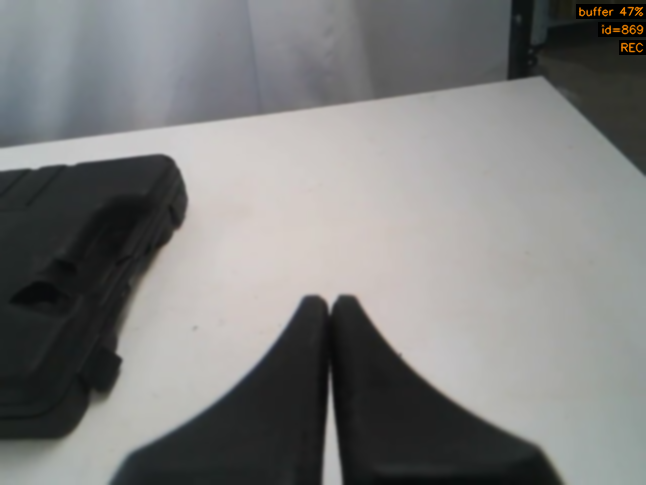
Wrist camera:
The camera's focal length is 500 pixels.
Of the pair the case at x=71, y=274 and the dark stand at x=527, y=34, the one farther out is the dark stand.
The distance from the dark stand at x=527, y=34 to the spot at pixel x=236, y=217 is 624 millimetres.
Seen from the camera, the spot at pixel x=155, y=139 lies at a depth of 656 millimetres.
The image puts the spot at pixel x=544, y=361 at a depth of 309 millimetres.
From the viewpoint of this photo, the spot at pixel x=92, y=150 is 654 millimetres away.
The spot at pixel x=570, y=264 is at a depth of 373 millimetres.
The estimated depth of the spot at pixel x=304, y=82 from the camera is 775 millimetres.
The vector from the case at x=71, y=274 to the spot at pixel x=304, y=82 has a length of 502 millimetres.
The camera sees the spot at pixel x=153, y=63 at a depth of 769 millimetres.
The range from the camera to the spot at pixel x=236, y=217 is 483 millimetres.
